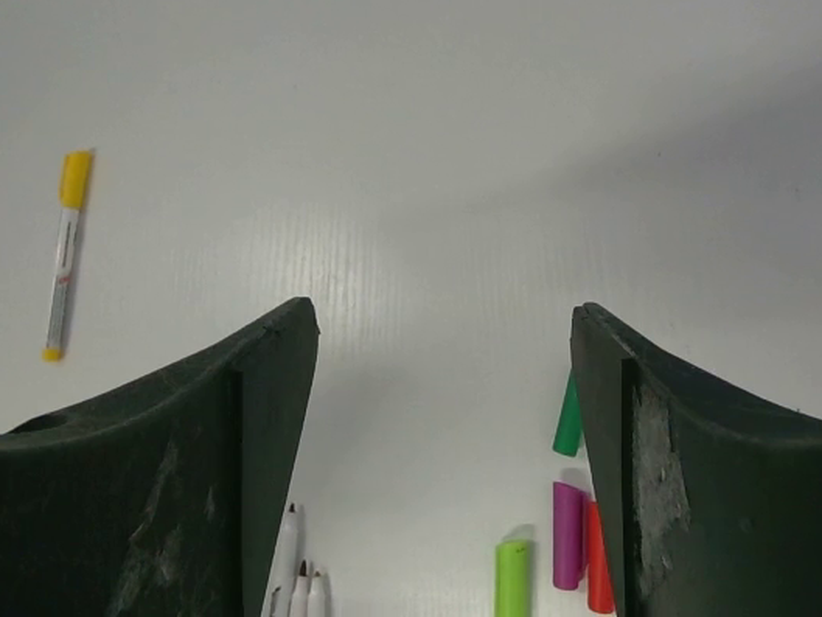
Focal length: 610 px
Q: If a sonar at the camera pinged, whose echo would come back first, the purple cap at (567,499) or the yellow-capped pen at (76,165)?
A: The purple cap
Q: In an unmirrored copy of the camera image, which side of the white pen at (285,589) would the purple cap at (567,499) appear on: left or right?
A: Right
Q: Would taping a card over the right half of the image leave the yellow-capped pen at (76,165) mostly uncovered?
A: Yes
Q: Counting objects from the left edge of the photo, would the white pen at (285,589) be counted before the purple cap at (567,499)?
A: Yes
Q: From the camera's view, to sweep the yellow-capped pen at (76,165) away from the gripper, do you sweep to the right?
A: No
